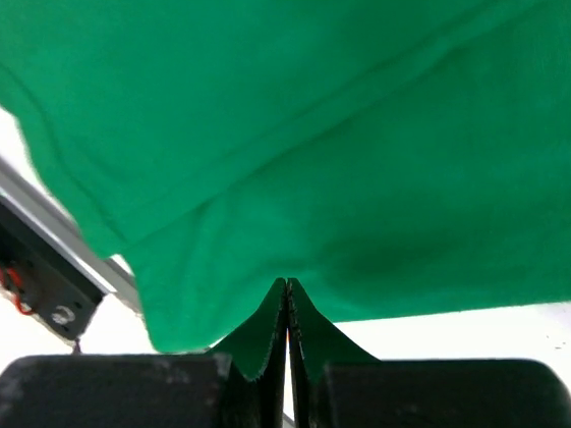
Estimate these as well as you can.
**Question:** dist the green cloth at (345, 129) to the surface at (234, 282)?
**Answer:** 90 mm

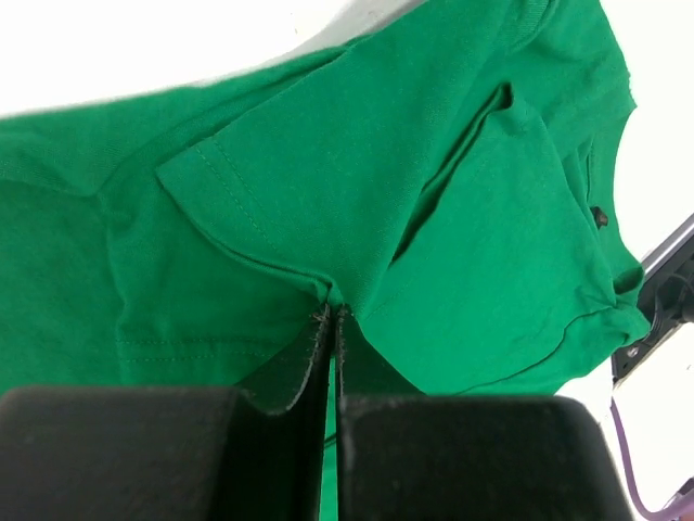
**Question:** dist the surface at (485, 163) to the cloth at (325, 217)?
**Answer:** 86 mm

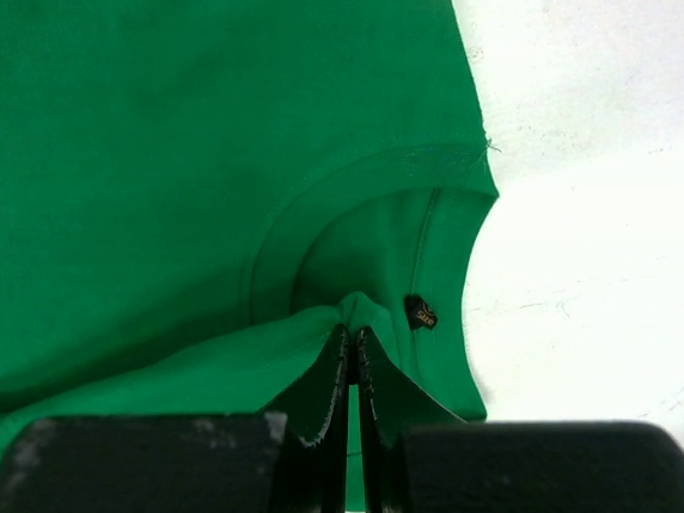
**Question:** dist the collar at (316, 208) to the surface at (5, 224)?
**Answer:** 122 mm

